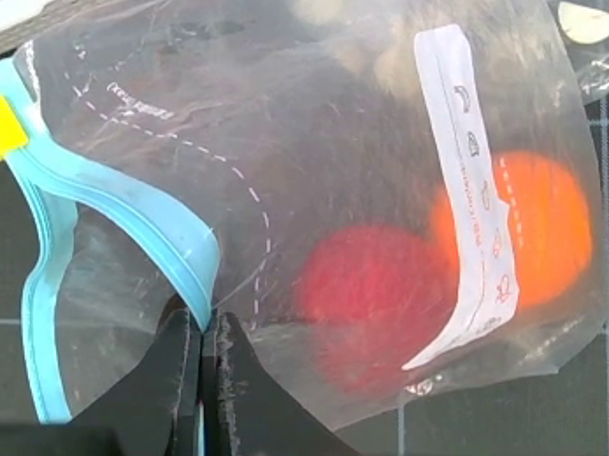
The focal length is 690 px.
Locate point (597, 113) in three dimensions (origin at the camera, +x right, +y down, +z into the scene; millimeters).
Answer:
(152, -60, 384)

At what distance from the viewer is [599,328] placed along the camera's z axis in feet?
1.18

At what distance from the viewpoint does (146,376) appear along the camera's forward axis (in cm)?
10.1

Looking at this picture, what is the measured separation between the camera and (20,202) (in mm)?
430

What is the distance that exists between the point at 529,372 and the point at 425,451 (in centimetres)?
6.9

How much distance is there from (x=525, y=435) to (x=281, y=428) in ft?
1.06

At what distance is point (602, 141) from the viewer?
382 mm

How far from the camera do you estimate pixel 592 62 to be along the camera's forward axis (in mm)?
382

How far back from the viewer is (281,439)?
0.270 feet

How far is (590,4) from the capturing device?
0.38 meters

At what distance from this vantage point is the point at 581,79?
38.2 centimetres

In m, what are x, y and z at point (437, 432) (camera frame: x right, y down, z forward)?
(0.071, 0.111, 0.381)

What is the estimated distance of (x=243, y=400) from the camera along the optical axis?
3.71 inches

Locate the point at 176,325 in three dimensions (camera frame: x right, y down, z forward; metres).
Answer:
(-0.025, 0.019, 0.130)
